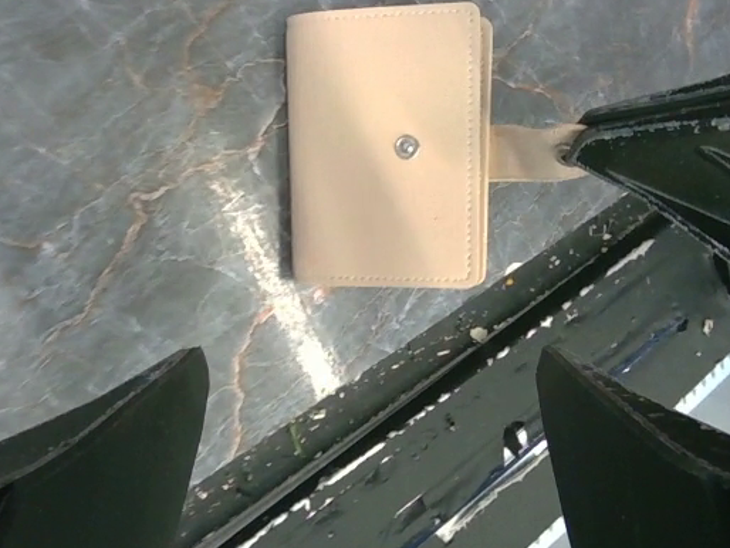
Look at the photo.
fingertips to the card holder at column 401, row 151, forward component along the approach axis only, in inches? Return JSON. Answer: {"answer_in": 4.1}
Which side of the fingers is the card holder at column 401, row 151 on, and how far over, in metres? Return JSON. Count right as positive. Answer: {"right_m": 0.011}
